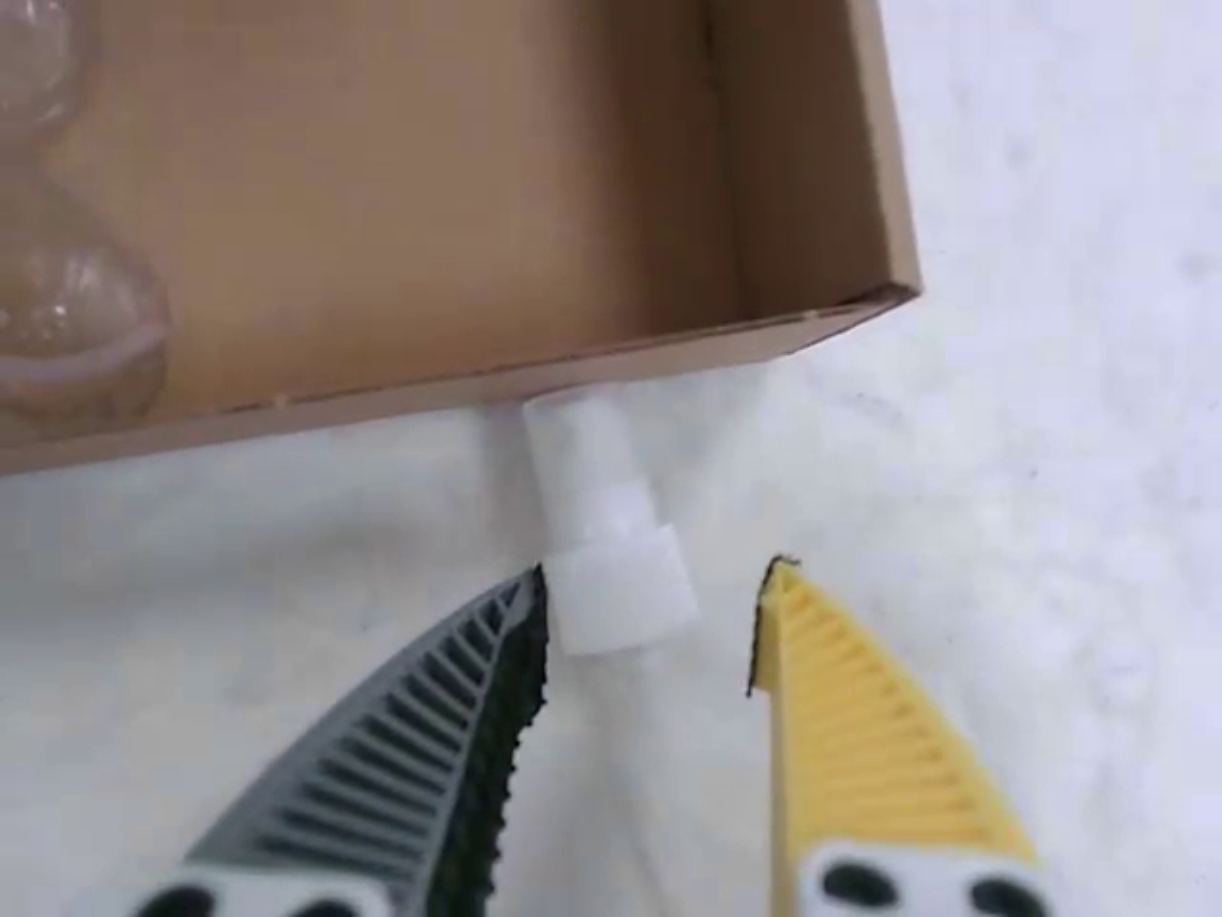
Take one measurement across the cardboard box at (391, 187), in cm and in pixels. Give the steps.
Actual size ≈ 13.1 cm
Opposite edges: (116, 228), (894, 113)
Size in pixels = sqrt((894 - 116)^2 + (228 - 113)^2) = 786 px
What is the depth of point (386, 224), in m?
0.162
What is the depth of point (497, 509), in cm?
16.5
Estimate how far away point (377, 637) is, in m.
0.160
